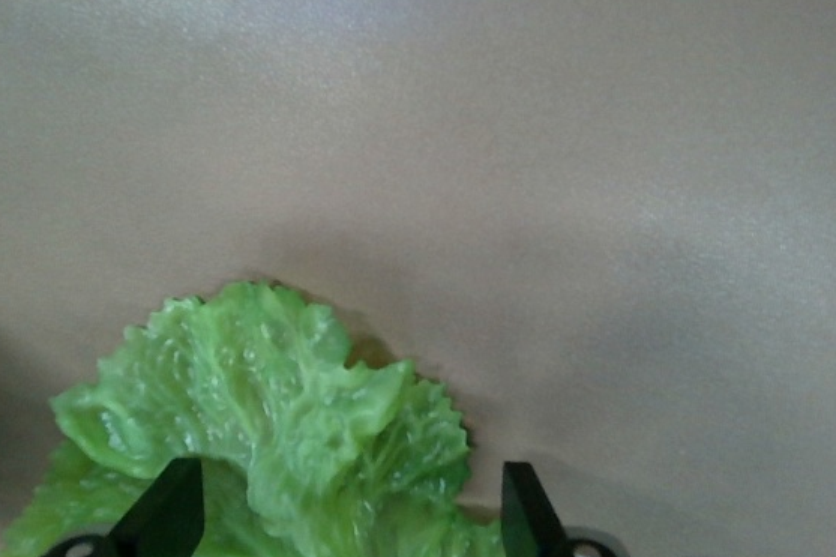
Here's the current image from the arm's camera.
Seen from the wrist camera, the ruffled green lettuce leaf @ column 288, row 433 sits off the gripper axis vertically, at 2 centimetres up.
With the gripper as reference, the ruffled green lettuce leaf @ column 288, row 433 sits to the left.
